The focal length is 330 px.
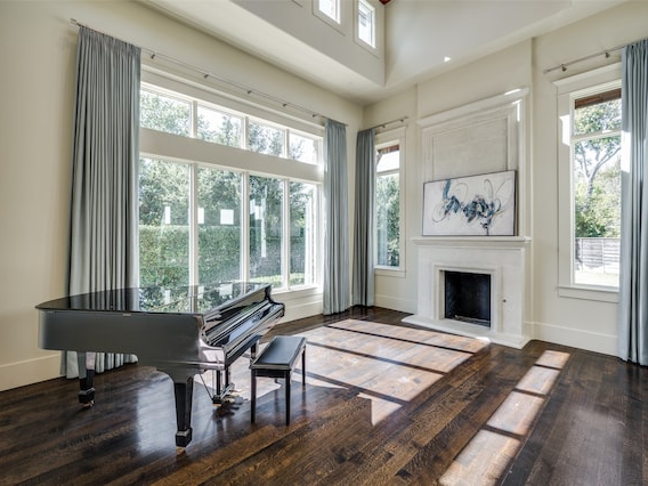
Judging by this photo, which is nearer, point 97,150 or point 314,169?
point 97,150

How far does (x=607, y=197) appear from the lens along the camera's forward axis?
374 cm

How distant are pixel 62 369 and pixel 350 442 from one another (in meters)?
2.83

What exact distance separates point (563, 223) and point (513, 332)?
1483mm

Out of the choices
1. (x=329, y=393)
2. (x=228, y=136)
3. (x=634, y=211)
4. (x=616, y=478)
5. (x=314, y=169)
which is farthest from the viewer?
(x=314, y=169)

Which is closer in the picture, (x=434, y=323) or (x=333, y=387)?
(x=333, y=387)

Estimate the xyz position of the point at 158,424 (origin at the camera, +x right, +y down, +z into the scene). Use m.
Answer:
(-1.15, 1.27, 2.35)

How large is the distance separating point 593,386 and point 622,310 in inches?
44.1

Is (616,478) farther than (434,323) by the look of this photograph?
No

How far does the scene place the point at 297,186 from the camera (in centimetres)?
547

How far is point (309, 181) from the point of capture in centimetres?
555

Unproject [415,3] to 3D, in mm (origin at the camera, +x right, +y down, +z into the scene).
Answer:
(1418, -3675, 5091)

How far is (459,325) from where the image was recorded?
4718 mm

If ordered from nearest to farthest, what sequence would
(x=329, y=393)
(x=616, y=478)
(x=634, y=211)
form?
(x=616, y=478) < (x=329, y=393) < (x=634, y=211)

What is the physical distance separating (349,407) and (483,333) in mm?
2628

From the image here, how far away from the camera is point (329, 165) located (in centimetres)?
557

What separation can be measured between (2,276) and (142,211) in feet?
4.19

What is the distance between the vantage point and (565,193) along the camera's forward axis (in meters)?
3.98

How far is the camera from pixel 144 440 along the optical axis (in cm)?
216

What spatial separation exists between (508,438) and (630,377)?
1.89 metres

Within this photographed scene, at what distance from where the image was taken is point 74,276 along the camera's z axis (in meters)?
3.14

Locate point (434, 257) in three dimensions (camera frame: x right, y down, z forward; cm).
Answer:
(168, 22, 503)

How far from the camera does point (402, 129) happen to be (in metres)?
5.70
